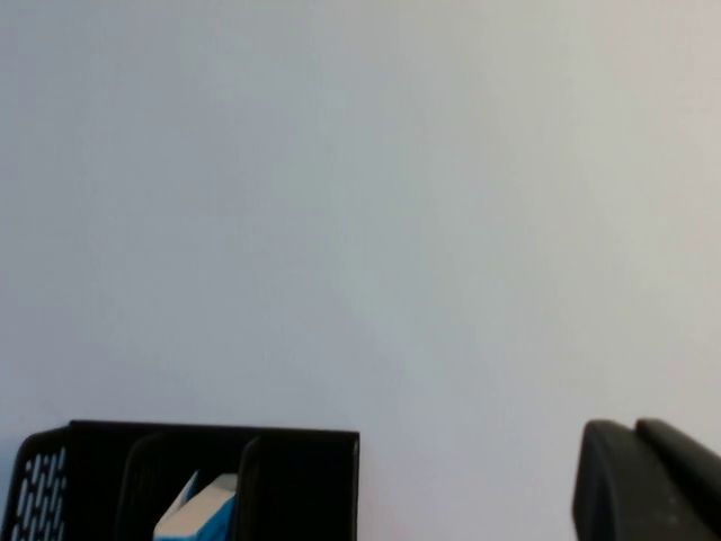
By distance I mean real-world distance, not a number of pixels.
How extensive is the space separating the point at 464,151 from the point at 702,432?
0.330 metres

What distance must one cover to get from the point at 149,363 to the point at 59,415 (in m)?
0.091

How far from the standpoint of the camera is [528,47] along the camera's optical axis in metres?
0.639

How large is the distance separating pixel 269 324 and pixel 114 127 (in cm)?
22.9

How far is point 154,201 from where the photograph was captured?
625 mm

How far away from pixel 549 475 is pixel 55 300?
468 millimetres

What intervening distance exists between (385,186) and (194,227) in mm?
179

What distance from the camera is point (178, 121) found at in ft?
2.069

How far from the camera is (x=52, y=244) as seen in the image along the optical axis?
0.621m

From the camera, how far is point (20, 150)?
0.627m

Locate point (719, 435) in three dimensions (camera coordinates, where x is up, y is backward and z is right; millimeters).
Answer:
(-134, -617, 323)

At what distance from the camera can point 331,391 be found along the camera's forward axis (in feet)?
2.015

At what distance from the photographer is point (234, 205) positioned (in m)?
0.626

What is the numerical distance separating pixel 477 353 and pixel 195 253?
272mm

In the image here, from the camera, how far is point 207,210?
0.625 metres

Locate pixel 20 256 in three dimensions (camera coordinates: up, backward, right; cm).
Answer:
(2.7, -61.9, -30.3)

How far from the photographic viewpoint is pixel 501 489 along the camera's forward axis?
61.3 centimetres

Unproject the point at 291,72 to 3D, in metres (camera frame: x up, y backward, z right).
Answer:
(0.198, -0.636, -0.062)
